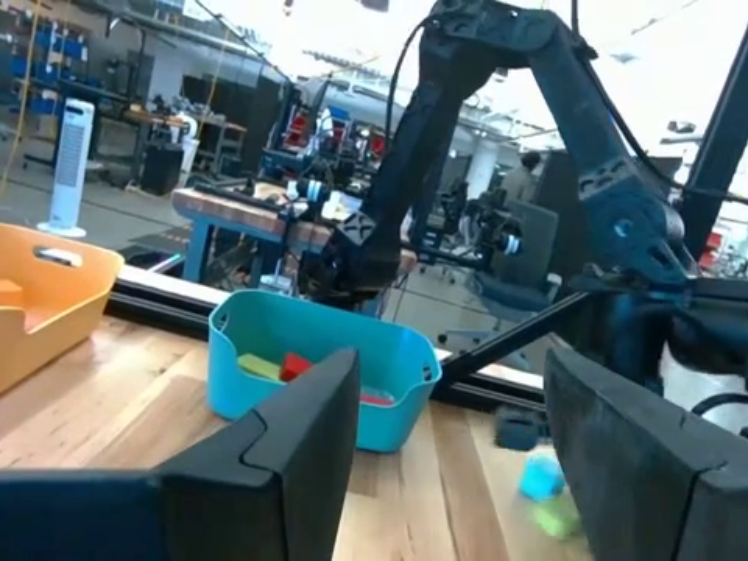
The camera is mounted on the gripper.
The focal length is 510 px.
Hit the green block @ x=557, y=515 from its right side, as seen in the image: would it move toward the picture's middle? yes
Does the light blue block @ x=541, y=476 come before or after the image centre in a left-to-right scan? after
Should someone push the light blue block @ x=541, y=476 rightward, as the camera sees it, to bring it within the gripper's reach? no
